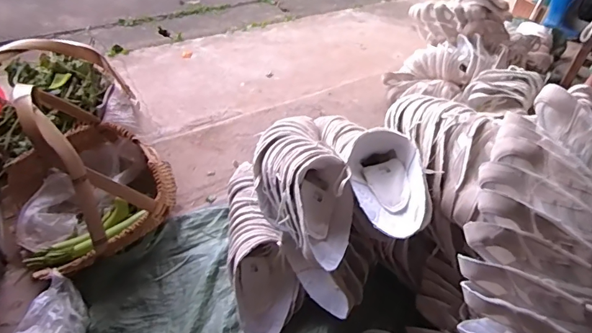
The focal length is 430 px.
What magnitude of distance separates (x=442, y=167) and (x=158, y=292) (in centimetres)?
72.4

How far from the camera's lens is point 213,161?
56.99 inches

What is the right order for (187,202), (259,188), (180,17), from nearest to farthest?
(259,188) < (187,202) < (180,17)

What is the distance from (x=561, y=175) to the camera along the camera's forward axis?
2.185 ft

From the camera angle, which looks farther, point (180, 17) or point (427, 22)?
point (180, 17)

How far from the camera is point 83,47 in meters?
1.240

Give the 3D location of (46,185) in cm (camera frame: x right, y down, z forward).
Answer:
(-66.3, 4.9, 115.3)

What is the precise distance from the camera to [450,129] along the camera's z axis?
2.836 ft

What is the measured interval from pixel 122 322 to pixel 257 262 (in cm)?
32.2

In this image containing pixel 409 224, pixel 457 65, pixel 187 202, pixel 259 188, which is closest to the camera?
pixel 409 224

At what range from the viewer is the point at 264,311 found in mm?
1005

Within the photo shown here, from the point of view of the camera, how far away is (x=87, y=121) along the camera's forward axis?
1.179 meters

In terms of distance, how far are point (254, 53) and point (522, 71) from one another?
1.239 meters

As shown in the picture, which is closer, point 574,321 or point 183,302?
point 574,321

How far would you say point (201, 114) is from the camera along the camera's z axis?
170.4 cm

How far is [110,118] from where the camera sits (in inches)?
50.44

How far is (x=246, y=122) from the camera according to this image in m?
1.639

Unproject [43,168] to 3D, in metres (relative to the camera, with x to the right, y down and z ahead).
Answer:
(-0.677, 0.004, 1.163)

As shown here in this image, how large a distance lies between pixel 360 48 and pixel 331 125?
4.689 ft

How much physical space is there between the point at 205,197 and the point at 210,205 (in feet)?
0.176

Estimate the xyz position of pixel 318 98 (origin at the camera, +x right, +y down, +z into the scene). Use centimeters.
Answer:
(9.4, -29.1, 180.5)

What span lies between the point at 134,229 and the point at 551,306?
0.848m

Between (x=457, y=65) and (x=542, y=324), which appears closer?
(x=542, y=324)
